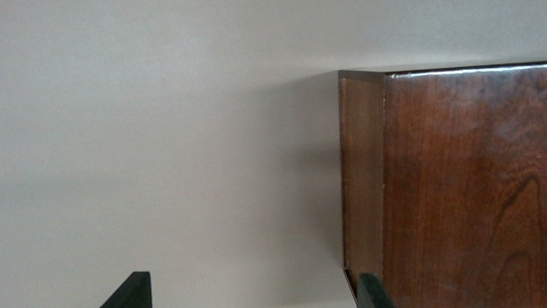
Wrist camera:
Taken left-right from the claw, the box at <472, 209> is located 21.9cm right.
In the gripper's forward direction, the gap from the tips to the box at <472, 209> measures 20.8cm.
